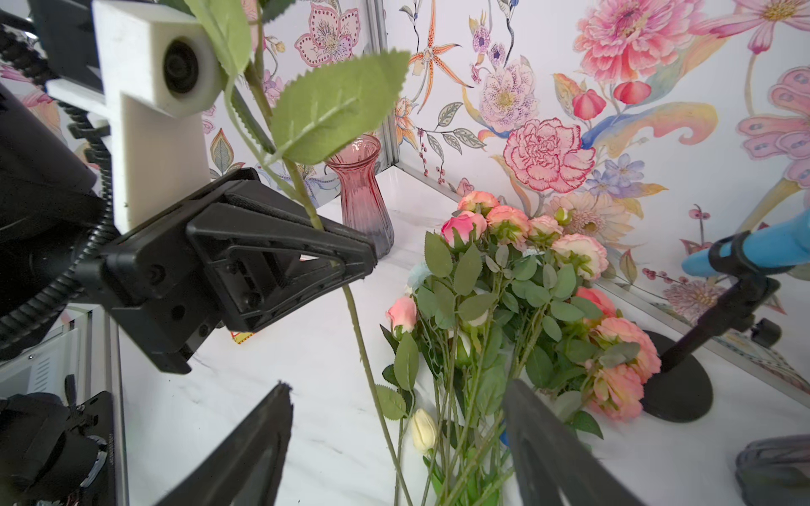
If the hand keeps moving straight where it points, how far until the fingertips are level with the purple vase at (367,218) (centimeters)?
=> 42.5 cm from the fingertips.
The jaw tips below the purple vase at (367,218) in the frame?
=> Yes.
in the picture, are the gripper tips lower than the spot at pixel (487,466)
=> No.
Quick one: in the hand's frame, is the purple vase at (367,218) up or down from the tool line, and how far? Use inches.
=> Go 4.3 in down.
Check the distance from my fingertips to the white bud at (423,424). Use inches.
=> roughly 11.9 in
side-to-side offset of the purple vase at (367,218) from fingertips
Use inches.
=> For the purple vase at (367,218): 2.2 in left.
